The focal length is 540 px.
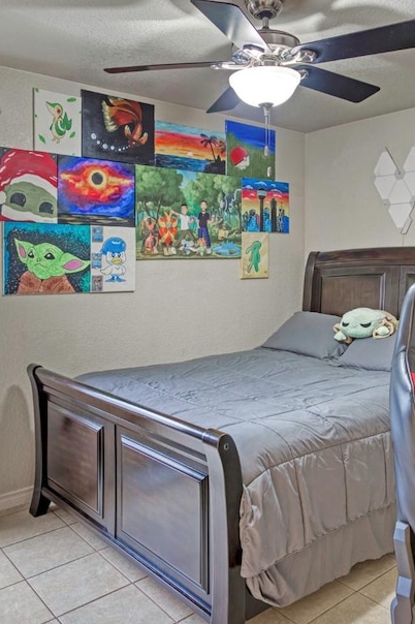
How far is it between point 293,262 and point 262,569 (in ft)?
10.0

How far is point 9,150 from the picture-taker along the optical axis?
315 cm

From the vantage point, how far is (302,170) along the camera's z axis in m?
4.66

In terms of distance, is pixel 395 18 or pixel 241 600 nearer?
pixel 241 600

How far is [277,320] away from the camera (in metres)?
4.59

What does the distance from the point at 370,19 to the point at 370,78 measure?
81cm

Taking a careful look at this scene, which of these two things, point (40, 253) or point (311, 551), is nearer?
point (311, 551)

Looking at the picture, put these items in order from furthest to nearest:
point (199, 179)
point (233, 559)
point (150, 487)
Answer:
point (199, 179), point (150, 487), point (233, 559)

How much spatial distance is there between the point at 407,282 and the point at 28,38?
2.85m

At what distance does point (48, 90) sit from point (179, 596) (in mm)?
2788

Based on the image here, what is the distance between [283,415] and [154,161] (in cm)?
213

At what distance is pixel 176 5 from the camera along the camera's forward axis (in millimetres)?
2301

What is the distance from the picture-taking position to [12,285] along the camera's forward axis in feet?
10.6

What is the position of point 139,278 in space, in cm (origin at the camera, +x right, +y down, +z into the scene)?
(-46, -24, 373)

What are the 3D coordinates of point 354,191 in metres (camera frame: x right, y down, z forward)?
(1.19, -0.98, 4.27)

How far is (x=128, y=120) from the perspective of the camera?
11.8 feet

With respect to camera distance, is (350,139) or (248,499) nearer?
(248,499)

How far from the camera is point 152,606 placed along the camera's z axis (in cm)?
237

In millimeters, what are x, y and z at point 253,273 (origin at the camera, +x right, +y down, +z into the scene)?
(376, -319, 4356)

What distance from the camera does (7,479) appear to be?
10.8 feet

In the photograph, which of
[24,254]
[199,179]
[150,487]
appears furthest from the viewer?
[199,179]

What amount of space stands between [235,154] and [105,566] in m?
2.94

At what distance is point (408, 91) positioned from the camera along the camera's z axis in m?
3.42
